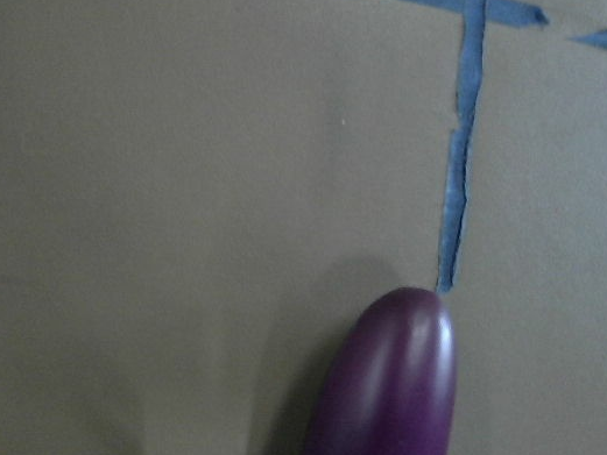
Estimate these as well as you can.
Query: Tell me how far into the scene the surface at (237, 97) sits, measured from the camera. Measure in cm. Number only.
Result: 17.6
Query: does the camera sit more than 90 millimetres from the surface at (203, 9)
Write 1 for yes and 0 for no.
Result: 1
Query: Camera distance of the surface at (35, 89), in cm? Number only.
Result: 16.2
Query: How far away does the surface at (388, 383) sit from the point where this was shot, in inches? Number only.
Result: 5.8
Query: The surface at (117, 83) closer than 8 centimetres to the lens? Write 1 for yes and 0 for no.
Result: 0
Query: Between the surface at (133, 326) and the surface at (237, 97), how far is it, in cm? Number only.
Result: 7.9
